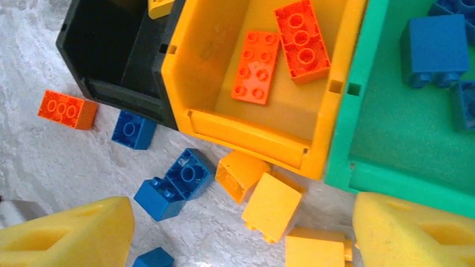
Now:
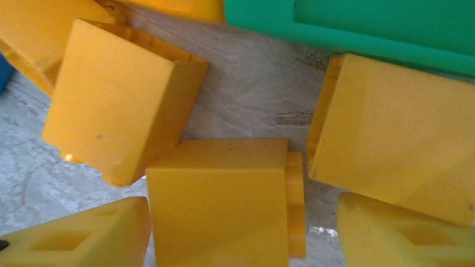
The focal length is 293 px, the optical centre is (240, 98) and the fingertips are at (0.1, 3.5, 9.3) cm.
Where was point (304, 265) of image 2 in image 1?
out of view
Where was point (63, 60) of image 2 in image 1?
[255, 186]
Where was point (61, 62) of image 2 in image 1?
[254, 187]
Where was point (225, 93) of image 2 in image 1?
[314, 206]
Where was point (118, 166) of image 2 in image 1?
[274, 233]
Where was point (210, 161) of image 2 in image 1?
[312, 237]
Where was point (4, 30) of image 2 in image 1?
[232, 171]
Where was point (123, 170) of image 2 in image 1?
[276, 235]
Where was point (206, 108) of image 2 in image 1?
[304, 212]
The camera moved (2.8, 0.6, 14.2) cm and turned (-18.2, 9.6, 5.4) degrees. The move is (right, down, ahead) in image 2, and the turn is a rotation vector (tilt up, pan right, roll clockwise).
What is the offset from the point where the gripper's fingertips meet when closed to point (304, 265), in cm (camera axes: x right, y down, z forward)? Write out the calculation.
Same point in image 1: out of view, so can't triangulate
Estimated depth ≈ 10.8 cm
Right of the camera = (x - centre x) · depth / focal length = (304 - 240) · 10.8 / 293 = 2.4 cm
Down from the camera = (y - centre y) · depth / focal length = (265 - 98) · 10.8 / 293 = 6.2 cm
From the fingertips = (right, down, depth) - fingertips = (2.4, 6.2, 10.8) - (0.1, 3.5, 9.3) = (2.3, 2.7, 1.5) cm
Would closing now pinch that exact spot? no
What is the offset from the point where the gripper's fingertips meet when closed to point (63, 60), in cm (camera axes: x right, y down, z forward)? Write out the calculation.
Same point in image 1: (255, 186)
Lens distortion: small
Without the rotation = (255, 186) rotated by (18.2, -9.6, -5.4) degrees = (209, 91)
Disparity in x = 209 - 63 = 146 px
Pixels from centre = 209 - 240 = -31 px
Depth = (focal length · move right - pixels from centre · move ahead) / disparity = (293 · 2.8 - (-31) · 14.2) / 146 = (820.4 - (-440.2)) / 146 = 1260.6 / 146 = 8.6 cm
Right of the camera = (x - centre x) · depth / focal length = (63 - 240) · 8.6 / 293 = -5.2 cm
Down from the camera = (y - centre y) · depth / focal length = (60 - 98) · 8.6 / 293 = -1.1 cm
From the fingertips = (right, down, depth) - fingertips = (-5.2, -1.1, 8.6) - (0.1, 3.5, 9.3) = (-5.3, -4.6, -0.7) cm
Would closing now pinch that exact spot? no
